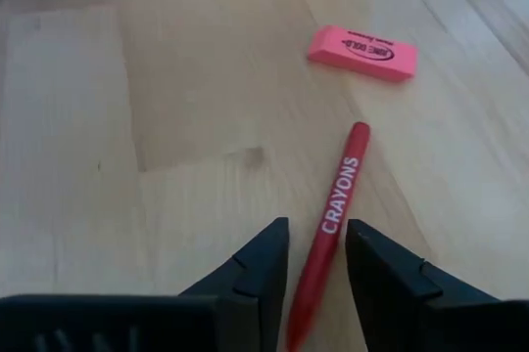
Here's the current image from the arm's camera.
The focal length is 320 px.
Which one is farther, camera-wise: the red crayon or the pink eraser?
the pink eraser
Roughly how long would you say the pink eraser is?
4.8 cm
